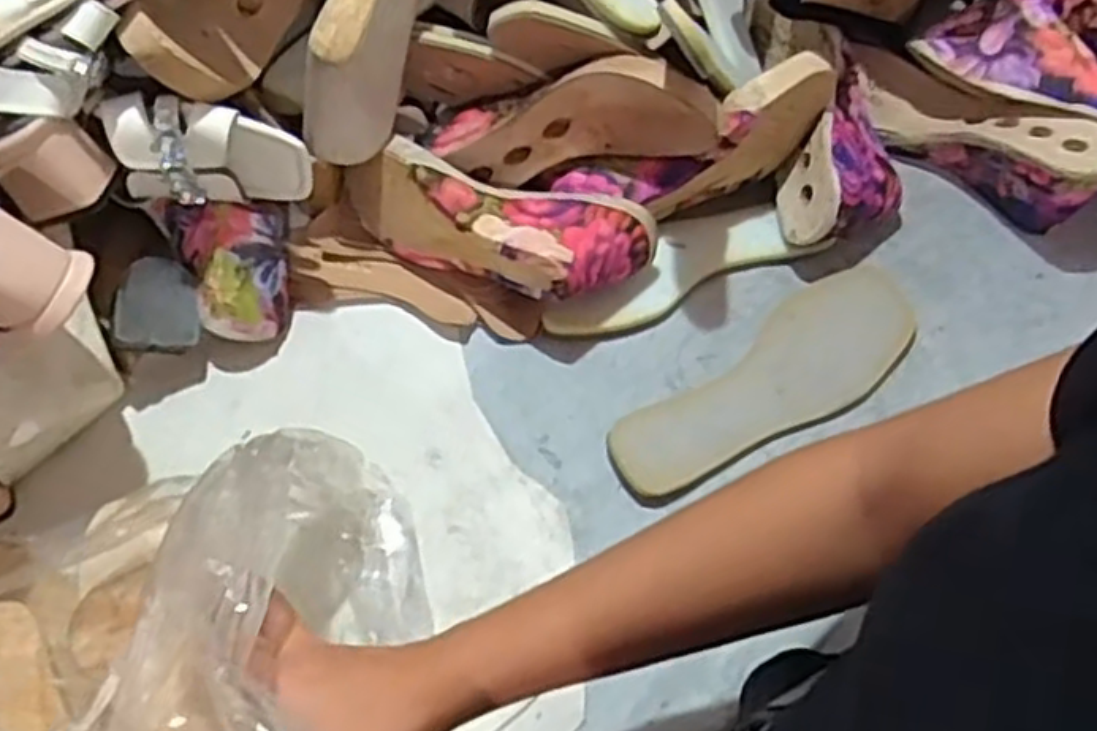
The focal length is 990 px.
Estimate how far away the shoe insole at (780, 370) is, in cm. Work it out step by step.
Endpoints: (622, 483), (905, 296)
True size ≈ 22.7 cm
Size in the image = sqrt((905 - 622)^2 + (483 - 296)^2) = 339 px
Depth = focal length * true size / size in the image = 990 * 22.7 / 339 = 66.3 cm
